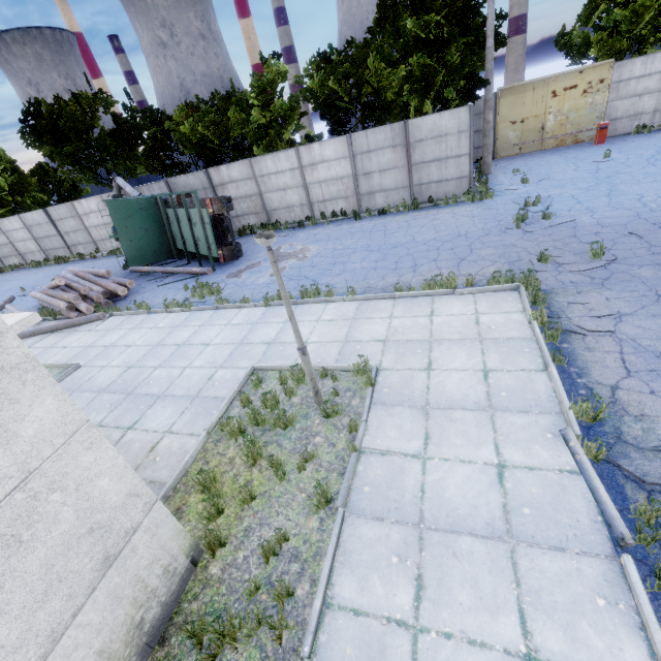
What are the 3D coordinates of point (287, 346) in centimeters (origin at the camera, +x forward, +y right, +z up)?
(833, -108, -40)

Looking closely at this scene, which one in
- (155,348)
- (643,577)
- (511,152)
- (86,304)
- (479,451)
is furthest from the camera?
(511,152)

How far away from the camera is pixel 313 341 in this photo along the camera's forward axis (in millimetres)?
8266

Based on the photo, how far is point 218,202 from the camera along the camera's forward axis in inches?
556

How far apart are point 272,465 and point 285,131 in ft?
60.7

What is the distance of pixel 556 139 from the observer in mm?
20656

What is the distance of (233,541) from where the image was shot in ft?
14.8

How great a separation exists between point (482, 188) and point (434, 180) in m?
2.27

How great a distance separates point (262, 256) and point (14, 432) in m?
13.3

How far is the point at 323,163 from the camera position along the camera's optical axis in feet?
55.7

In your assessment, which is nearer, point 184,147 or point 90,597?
point 90,597

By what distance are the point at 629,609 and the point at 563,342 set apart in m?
4.31

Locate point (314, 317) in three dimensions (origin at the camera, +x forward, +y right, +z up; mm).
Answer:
(9273, -449, 362)

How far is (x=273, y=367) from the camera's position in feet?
24.8

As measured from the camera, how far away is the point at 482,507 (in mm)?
4176

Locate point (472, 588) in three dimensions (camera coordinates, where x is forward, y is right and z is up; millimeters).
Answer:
(3531, 1517, -2753)

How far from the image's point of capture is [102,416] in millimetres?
7555

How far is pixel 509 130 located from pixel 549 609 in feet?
82.9

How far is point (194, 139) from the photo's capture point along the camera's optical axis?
65.0 ft

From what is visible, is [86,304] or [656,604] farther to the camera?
[86,304]

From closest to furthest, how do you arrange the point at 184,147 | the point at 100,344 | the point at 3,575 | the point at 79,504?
the point at 3,575 < the point at 79,504 < the point at 100,344 < the point at 184,147

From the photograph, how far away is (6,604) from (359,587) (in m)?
3.17

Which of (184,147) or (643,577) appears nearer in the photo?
(643,577)
